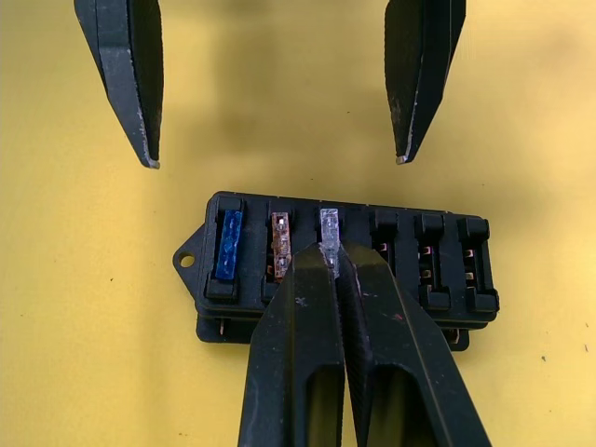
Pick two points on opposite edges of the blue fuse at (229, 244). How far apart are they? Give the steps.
Actual span ≈ 2.2 cm
Opposite edges: (224, 278), (235, 211)
Span in pixels = √((235 − 224)² + (278 − 211)²) = 68 px
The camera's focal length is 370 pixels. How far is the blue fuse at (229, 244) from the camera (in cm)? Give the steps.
Distance from the camera = focal length × actual span ÷ span in pixels = 370 × 2.2 ÷ 68 = 12.0 cm
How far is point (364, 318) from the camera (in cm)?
6.5
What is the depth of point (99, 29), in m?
0.09
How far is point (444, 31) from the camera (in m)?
0.10
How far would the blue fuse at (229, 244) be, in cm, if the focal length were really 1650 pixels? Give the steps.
Distance from the camera = focal length × actual span ÷ span in pixels = 1650 × 2.2 ÷ 68 = 53.4 cm
